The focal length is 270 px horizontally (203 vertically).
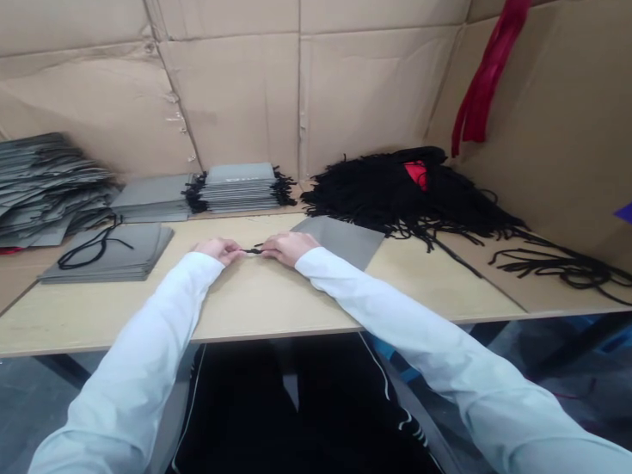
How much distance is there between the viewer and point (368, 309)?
0.352m

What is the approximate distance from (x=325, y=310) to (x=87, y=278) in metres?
0.377

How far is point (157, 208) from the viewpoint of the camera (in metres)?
0.572

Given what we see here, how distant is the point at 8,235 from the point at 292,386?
0.675m

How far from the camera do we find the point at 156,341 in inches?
10.98

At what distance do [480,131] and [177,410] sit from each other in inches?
35.57

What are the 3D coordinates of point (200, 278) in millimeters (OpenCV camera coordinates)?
(-159, 76, 359)

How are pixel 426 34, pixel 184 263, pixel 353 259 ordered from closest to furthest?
pixel 184 263
pixel 353 259
pixel 426 34

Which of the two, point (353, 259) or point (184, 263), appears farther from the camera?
point (353, 259)

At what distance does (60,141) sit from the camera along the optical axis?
49.9 cm

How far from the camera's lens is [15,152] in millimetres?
394

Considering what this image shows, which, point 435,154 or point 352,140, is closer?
point 435,154

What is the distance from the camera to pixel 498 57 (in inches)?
19.38

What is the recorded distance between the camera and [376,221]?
573 millimetres

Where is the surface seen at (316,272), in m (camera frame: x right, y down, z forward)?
(-0.002, 0.064, 0.389)

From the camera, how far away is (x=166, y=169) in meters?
0.648

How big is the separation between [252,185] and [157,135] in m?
0.290

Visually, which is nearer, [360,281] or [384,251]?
[360,281]

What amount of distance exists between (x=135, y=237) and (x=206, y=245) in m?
0.226

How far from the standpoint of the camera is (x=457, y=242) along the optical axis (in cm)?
53.3

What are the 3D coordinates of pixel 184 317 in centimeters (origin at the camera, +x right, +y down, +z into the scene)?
(-16.1, 13.1, 31.9)

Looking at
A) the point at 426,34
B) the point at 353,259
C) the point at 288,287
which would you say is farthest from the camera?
the point at 426,34

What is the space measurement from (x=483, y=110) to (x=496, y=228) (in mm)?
287
